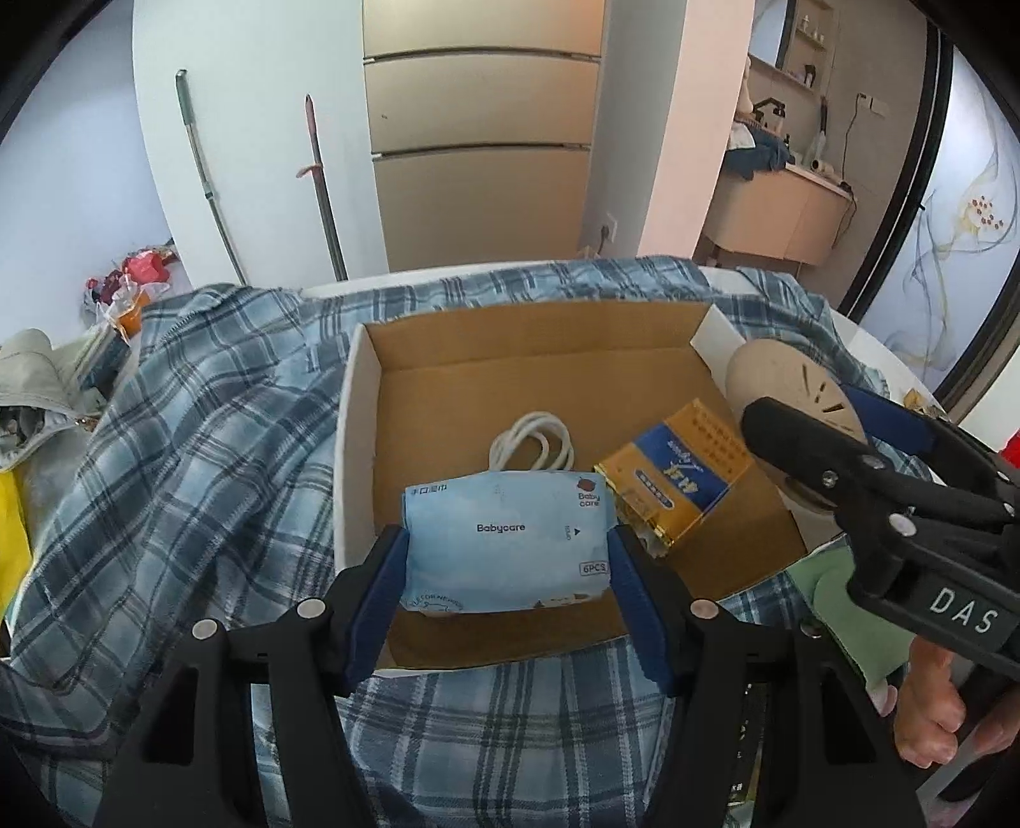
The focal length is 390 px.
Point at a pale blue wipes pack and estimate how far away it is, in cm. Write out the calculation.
Pixel: (497, 541)
Opposite edges: (506, 471), (509, 611)
Size in the image = sqrt((509 - 506)^2 + (611 - 471)^2) = 140 px
Actual size ≈ 4.6 cm
Depth = focal length * actual size / size in the image = 390 * 4.6 / 140 = 12.8 cm
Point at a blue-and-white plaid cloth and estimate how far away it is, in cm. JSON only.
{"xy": [196, 507], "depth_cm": 15.0}
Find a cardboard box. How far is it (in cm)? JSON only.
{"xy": [433, 386], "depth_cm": 23.3}
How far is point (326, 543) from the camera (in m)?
0.17
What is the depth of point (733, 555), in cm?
17.5
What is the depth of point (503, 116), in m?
0.67
